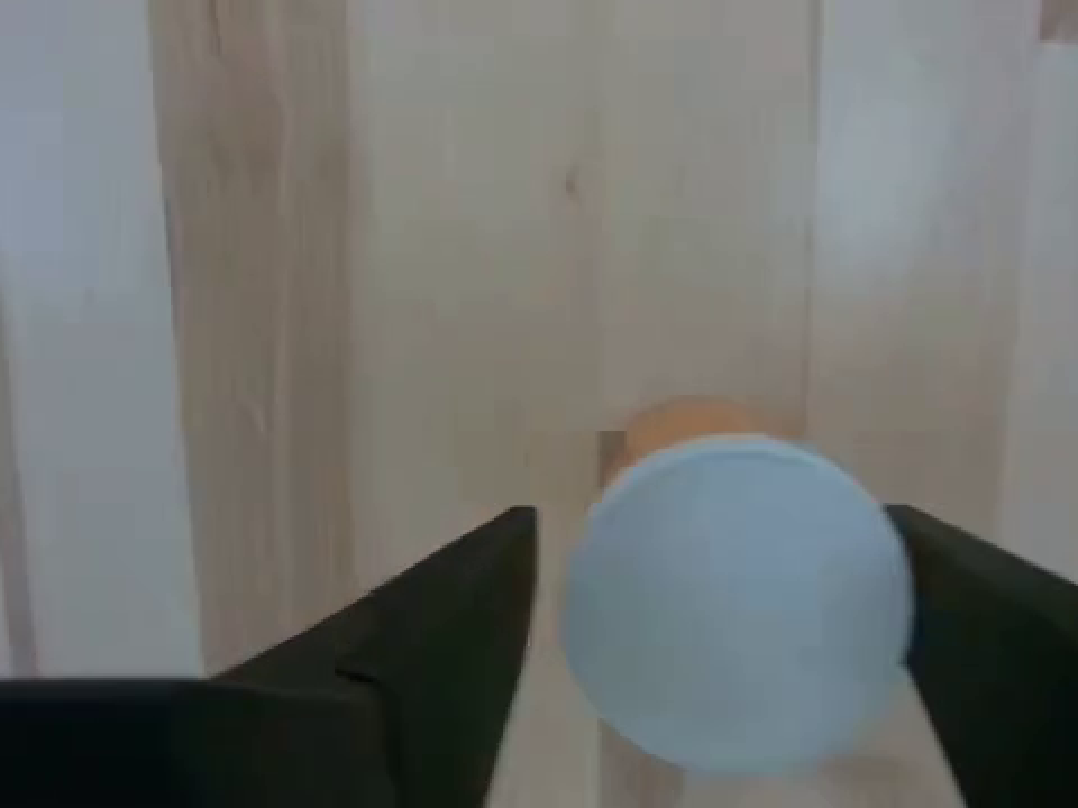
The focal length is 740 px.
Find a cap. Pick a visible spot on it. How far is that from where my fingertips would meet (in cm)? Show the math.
Where the fingertips would meet: at (709, 533), depth ≈ 10.9 cm
Cap: at (740, 589), depth ≈ 9.1 cm
Ahead = object depth - fingertip depth = 9.1 - 10.9 = -1.8 cm
Right of the fingertips ≈ 0.2 cm
Down from the fingertips ≈ 0.4 cm
Distance = √(ahead² + right² + down²) = √((-1.8)² + 0.2² + 0.4²) = 1.9 cm
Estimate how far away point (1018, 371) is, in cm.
15.8
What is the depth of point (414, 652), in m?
0.065
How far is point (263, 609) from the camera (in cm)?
16.2
